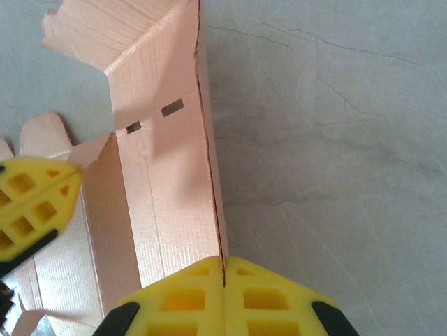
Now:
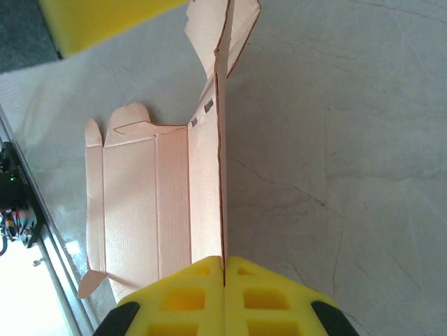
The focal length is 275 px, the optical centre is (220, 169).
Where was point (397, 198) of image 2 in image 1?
[279, 222]
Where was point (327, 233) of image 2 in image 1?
hidden
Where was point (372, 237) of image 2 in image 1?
[265, 262]
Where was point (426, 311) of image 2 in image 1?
hidden
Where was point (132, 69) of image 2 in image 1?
[16, 106]
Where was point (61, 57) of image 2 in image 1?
moved
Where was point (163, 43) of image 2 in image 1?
[42, 76]
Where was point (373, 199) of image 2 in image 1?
[260, 225]
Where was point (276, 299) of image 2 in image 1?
on the gripper
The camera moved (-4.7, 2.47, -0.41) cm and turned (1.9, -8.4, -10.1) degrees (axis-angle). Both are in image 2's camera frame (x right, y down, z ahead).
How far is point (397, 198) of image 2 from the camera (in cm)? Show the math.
Same point in image 1: (279, 222)
Lens distortion: small
Without the rotation = (279, 222) rotated by (-1.9, 8.4, 10.1) degrees = (312, 248)
Parallax in x = 312 - 397 = -85 px
Pixels from centre = 312 - 220 = 92 px
Depth = (focal length · move right - pixels from centre · move ahead) / parallax = (275 · (-4.7) - 92 · (-0.41)) / (-85) = (-1292.5 - (-37.72)) / (-85) = -1254.78 / (-85) = 14.8 cm
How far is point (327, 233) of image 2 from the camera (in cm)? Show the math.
Same point in image 1: hidden, so can't triangulate
Estimated depth ≈ 16.5 cm
